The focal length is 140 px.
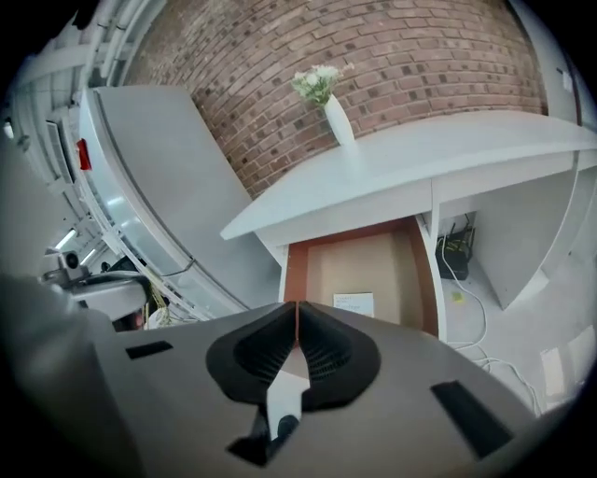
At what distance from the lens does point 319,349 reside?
8.0 centimetres

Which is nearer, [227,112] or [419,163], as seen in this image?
[419,163]

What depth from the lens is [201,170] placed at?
52.8 centimetres

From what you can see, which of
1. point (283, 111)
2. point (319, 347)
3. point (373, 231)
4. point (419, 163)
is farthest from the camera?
point (283, 111)

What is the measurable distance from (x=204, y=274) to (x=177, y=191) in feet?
1.08

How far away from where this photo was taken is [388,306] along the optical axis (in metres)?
0.25

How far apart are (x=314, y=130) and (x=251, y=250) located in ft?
2.17

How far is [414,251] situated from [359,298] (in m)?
0.16

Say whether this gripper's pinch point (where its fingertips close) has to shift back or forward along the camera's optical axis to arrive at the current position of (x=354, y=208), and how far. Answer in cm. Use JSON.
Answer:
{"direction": "forward", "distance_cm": 8.8}

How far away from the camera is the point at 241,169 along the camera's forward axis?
0.76 meters

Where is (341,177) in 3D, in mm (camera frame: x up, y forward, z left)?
(80, 180, -57)

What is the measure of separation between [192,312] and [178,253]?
2.297 feet

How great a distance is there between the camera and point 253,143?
64.7 centimetres

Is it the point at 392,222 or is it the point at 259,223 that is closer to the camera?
the point at 259,223

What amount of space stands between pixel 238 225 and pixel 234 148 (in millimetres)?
709

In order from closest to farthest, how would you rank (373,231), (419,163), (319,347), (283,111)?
(319,347), (419,163), (373,231), (283,111)

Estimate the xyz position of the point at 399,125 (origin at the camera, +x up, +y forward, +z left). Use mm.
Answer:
(481, 442, -433)

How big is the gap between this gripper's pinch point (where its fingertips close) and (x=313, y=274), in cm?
28.8

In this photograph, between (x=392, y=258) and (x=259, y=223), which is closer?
(x=259, y=223)

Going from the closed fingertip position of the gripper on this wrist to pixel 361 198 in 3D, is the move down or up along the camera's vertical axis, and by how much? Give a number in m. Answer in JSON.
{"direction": "up", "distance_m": 0.106}

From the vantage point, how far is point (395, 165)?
0.13 meters

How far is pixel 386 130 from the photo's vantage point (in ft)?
1.45

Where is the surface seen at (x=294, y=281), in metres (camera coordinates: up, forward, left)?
(-0.108, 0.335, 0.013)

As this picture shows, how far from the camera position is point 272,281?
2.627ft

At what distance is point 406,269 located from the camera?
0.868 ft

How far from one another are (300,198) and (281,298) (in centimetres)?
21.6

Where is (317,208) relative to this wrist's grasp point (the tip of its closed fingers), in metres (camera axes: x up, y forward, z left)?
(0.083, 0.044, -0.026)
